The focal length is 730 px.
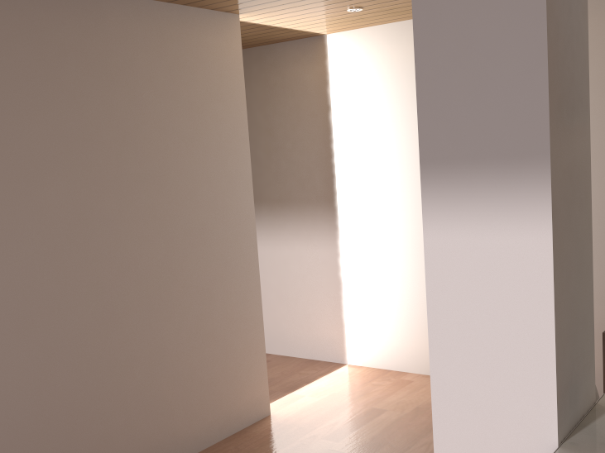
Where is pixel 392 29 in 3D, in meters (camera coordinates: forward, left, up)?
(5.50, -0.67, 1.47)

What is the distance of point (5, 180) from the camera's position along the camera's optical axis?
3.48m

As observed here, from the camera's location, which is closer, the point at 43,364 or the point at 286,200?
the point at 43,364

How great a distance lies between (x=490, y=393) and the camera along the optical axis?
2187mm

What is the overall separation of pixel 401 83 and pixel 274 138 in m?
1.30

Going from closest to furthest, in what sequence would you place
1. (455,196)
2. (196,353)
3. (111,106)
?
(455,196) < (111,106) < (196,353)

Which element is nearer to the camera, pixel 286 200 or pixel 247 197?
pixel 247 197

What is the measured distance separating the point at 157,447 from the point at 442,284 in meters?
2.61

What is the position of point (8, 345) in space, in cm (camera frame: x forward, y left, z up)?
(350, 139, -56)

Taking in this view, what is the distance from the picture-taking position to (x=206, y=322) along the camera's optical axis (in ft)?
15.0

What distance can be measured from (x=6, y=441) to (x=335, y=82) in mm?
3614

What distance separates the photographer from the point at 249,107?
252 inches

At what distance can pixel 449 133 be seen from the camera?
85.2 inches

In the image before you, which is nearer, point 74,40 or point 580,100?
point 580,100

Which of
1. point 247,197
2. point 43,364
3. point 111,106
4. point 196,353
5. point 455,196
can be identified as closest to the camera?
point 455,196

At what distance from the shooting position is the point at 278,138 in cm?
626

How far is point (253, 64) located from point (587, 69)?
4.35m

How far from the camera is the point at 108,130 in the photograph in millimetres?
3959

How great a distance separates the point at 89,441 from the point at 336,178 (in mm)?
2942

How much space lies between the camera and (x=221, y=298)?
4.67 m

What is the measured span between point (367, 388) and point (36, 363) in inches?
103

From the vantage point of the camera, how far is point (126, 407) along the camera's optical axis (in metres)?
4.06

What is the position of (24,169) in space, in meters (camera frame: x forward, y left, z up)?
(3.56, 1.33, 0.28)
